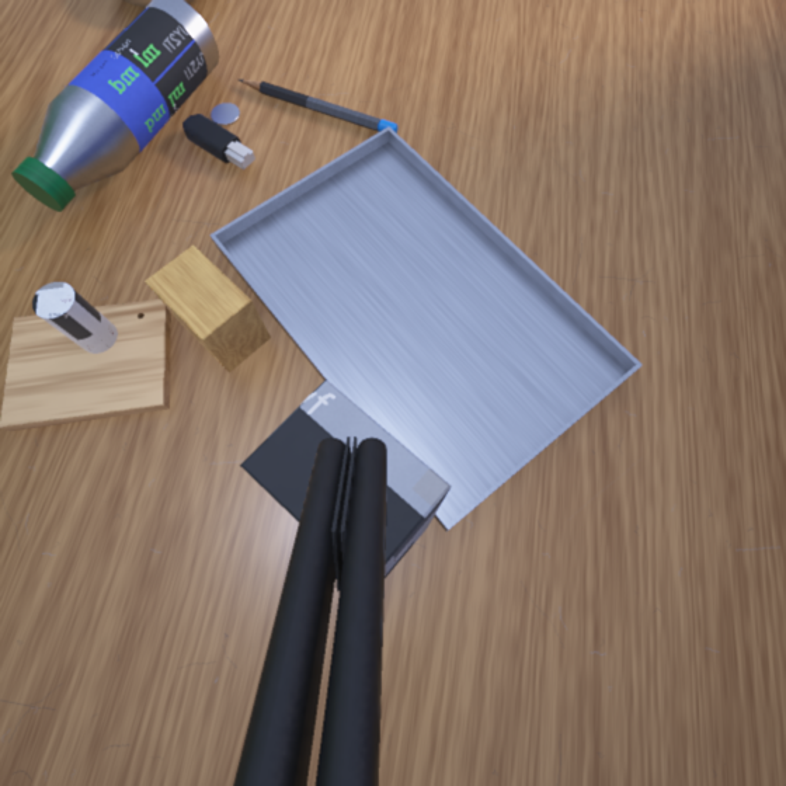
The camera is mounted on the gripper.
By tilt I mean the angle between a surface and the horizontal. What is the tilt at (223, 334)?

90 deg

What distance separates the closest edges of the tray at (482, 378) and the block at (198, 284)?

0.008 metres

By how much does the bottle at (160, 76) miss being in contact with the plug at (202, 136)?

0.009 metres

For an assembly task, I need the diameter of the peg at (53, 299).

0.021 metres

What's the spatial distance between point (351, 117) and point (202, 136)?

0.101 metres

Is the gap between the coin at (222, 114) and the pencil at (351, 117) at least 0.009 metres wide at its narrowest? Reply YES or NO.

YES

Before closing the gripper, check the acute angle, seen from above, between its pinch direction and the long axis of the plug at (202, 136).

37 deg

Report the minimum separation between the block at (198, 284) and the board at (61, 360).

0.004 metres

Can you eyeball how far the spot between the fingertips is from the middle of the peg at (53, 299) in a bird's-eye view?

0.192 metres

